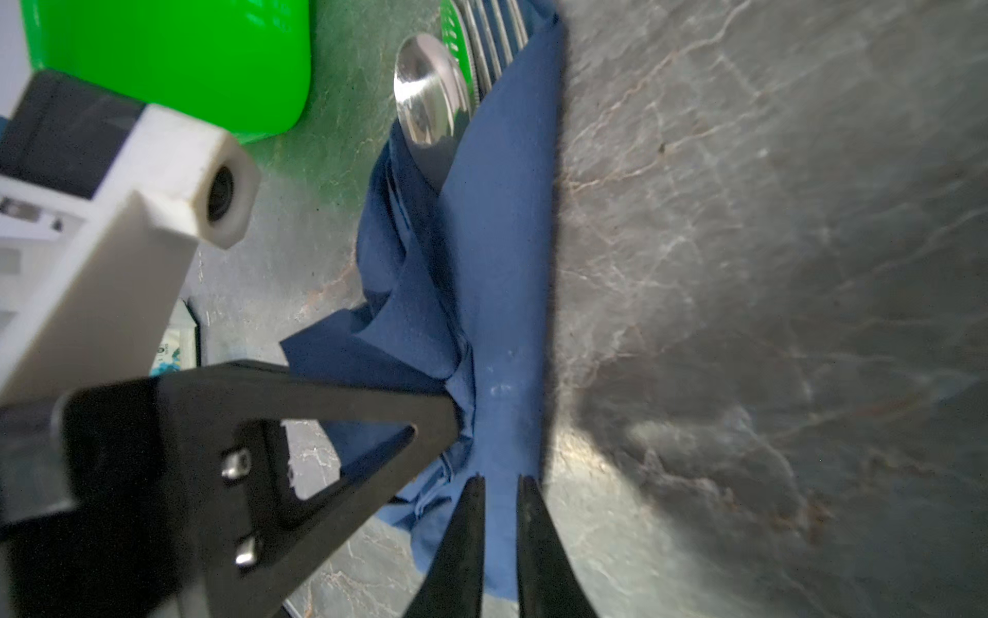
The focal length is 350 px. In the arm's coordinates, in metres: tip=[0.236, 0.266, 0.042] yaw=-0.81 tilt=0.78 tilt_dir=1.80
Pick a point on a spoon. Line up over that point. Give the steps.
Spoon: pixel (428, 90)
Spot straight below the gripper: (552, 450)
Error right in the image ≈ -0.047 m
Error up in the image ≈ 0.117 m
Image right, in the arm's axes = (cos(yaw), sin(yaw)) = (cos(-0.81), sin(-0.81)) = (0.689, -0.724)
Image up, in the arm's axes = (-sin(yaw), cos(yaw)) = (0.724, 0.689)
Move = error right × image right + error up × image up = -0.047 × (0.689, -0.724) + 0.117 × (0.724, 0.689) = (0.052, 0.115) m
New position = tip + move = (0.236, 0.266) + (0.052, 0.115) = (0.288, 0.381) m
Distance to move = √(0.052² + 0.115²) = 0.126 m
Lined up before the move (within 0.02 m)? 0.126 ≥ 0.02, so no
